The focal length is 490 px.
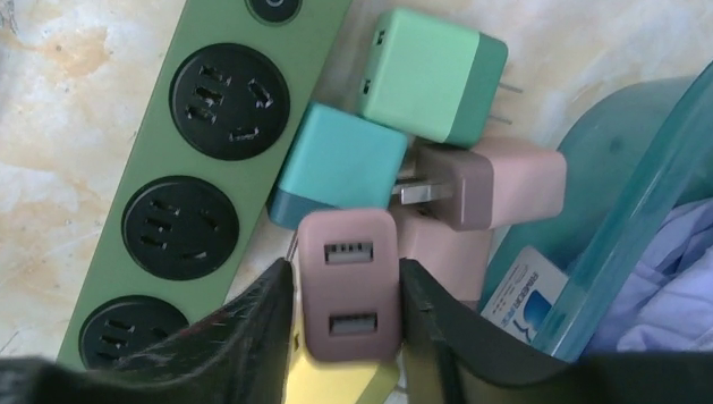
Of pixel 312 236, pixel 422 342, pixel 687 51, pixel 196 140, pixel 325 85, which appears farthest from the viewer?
pixel 687 51

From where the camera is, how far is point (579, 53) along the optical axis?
0.687ft

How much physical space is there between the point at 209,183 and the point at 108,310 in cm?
5.5

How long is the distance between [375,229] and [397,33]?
7.6 centimetres

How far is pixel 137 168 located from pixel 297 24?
0.067m

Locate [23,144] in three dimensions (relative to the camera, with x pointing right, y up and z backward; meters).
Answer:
(-0.116, 0.020, -0.170)

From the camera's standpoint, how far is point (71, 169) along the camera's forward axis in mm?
176

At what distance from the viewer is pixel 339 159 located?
0.170 m

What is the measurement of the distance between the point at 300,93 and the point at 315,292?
67 mm

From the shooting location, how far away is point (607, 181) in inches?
8.94

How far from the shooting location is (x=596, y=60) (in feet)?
0.697

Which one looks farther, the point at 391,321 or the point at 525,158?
the point at 525,158

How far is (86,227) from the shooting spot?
0.602 feet

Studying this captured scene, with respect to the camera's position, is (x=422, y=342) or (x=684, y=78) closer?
(x=422, y=342)

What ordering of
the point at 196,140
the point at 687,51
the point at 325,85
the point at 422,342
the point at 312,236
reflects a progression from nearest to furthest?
the point at 422,342, the point at 312,236, the point at 196,140, the point at 325,85, the point at 687,51

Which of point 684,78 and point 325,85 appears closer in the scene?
point 325,85

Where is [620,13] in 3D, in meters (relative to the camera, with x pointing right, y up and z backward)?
(0.115, 0.082, -0.208)

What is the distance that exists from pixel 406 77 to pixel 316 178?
0.153 feet

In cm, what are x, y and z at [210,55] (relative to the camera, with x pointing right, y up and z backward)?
(-4.4, 4.4, -14.8)

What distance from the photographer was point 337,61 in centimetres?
18.6

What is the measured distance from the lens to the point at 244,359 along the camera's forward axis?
7.8 centimetres

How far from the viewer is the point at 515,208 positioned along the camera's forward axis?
0.577 ft

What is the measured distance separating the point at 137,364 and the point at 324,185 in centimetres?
10.7
